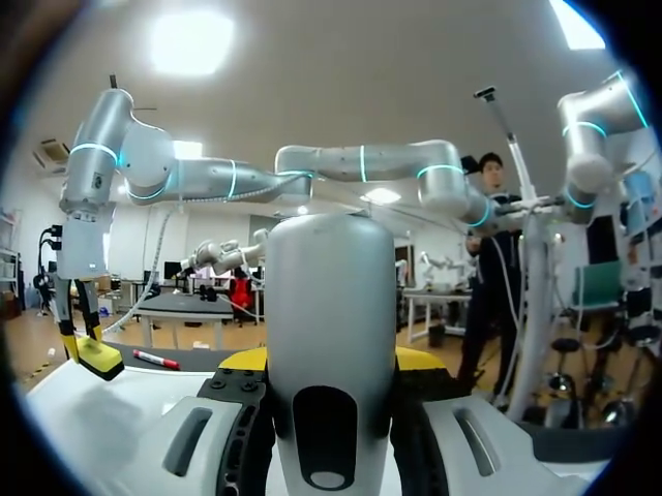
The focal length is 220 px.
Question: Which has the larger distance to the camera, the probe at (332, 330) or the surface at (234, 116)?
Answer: the surface at (234, 116)

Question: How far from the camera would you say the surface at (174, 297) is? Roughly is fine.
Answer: roughly 155cm

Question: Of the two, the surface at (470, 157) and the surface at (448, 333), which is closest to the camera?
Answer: the surface at (470, 157)

